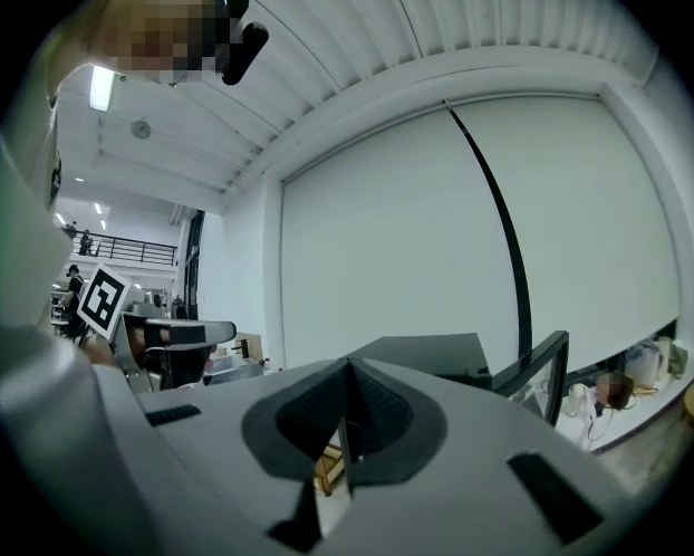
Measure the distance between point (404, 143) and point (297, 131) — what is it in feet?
3.318

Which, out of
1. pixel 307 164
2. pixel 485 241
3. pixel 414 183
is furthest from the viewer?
pixel 307 164

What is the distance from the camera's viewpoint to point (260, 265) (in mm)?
1459

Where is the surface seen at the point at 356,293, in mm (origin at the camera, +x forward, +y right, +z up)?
(1152, 65, -104)

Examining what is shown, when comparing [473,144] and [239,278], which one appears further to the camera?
[239,278]

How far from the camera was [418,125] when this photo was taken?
38.41 inches

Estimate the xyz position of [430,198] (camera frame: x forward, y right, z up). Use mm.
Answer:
(937, 523, 504)

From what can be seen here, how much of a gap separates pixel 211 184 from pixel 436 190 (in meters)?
2.809

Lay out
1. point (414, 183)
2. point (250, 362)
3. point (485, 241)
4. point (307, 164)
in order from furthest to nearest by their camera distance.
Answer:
point (307, 164) > point (250, 362) > point (414, 183) > point (485, 241)

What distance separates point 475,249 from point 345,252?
846 mm

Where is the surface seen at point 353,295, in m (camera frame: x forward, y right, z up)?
(1.162, 0.043, -0.120)

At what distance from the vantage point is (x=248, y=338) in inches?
57.19

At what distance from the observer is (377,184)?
3.703 ft

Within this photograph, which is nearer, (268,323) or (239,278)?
(268,323)

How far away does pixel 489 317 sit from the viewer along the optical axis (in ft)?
2.420

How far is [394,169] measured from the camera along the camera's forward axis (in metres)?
1.069

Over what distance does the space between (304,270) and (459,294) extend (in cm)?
116.3

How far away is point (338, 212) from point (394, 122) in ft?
2.986

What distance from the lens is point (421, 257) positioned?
95.2 cm

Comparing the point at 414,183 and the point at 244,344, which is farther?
the point at 244,344

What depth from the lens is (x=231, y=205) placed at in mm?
2031

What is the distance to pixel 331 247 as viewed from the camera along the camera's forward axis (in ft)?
4.227

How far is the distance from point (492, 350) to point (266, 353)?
1.654 metres
